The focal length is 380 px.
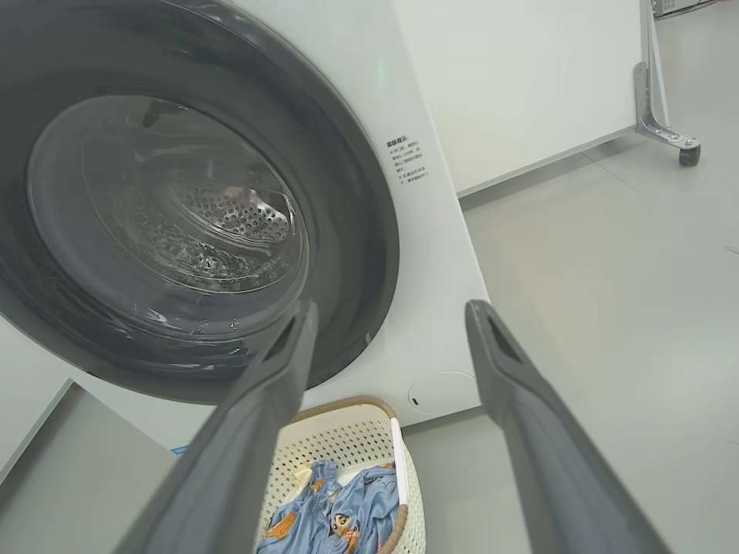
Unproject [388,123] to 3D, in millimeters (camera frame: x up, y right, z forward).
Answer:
(142, 17, 361)

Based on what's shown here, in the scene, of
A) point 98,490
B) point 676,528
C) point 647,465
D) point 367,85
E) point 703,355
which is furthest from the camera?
point 98,490

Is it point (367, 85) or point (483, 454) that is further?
point (483, 454)

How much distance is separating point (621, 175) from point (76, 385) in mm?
1820

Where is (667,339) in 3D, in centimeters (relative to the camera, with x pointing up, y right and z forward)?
(-10.2, 49.2, 60.8)

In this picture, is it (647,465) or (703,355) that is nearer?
(647,465)

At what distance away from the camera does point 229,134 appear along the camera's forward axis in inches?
14.32

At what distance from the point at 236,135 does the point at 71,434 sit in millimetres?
1189

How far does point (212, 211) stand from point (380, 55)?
0.792 ft

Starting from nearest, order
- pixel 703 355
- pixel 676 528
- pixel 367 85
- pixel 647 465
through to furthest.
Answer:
1. pixel 367 85
2. pixel 676 528
3. pixel 647 465
4. pixel 703 355

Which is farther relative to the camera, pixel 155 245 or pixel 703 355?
pixel 703 355

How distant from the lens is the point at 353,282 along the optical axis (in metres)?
0.416

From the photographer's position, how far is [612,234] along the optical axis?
0.857m

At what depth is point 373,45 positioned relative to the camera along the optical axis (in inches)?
12.87

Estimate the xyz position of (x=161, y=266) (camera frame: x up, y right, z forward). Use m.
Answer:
(0.014, -0.259, 0.477)

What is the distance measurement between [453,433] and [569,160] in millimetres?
965

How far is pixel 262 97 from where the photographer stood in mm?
312

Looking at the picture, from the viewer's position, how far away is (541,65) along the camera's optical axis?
95.3cm

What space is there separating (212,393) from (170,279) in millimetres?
160

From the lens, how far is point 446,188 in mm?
397

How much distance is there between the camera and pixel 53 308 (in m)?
0.450

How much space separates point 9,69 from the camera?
0.960ft

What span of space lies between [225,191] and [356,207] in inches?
6.15
